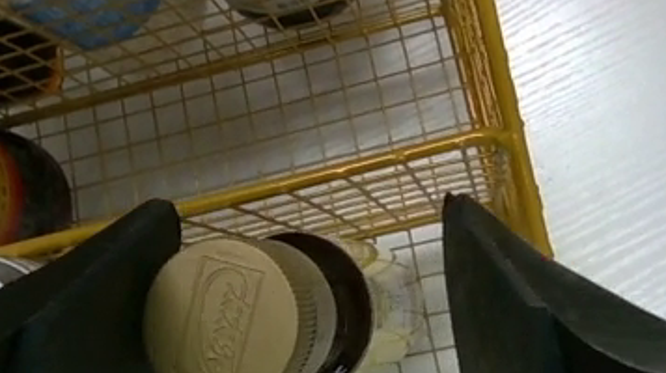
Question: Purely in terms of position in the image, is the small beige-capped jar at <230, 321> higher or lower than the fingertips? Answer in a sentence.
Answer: In the image, the small beige-capped jar at <230, 321> appears lower than the fingertips.

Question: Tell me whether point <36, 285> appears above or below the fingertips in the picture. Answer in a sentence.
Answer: In the picture, point <36, 285> is below the fingertips.

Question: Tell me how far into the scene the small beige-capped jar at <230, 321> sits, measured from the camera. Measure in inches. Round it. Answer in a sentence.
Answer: I'd say 4 inches.

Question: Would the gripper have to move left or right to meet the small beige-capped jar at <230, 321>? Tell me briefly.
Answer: Left for the small beige-capped jar at <230, 321>.

